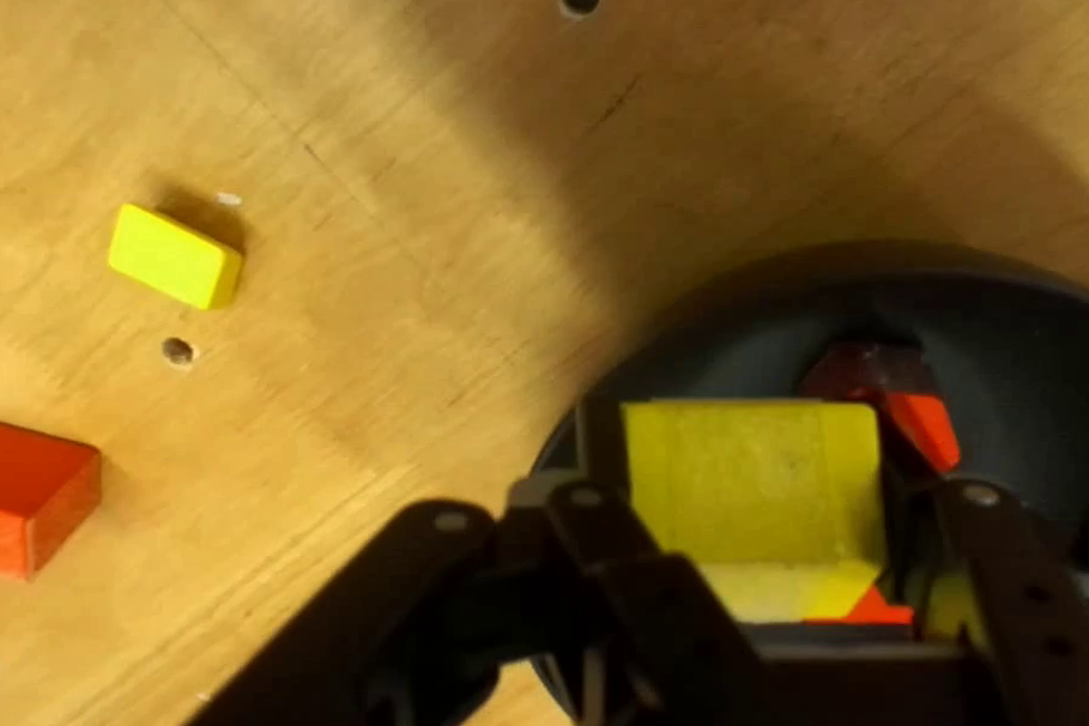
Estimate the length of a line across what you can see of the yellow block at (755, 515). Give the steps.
Real size ≈ 3.7 cm
Edge pixels: (751, 402), (760, 621)
Size in pixels = sqrt((760 - 751)^2 + (621 - 402)^2) = 219 px
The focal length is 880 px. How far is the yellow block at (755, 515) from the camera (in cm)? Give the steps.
Depth = focal length * real size / size in pixels = 880 * 3.7 / 219 = 14.9 cm
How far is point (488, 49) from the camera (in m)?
0.216
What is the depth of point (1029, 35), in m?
0.203
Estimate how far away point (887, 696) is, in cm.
9.0
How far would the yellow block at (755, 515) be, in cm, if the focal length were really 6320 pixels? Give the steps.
Depth = focal length * real size / size in pixels = 6320 * 3.7 / 219 = 106.8 cm
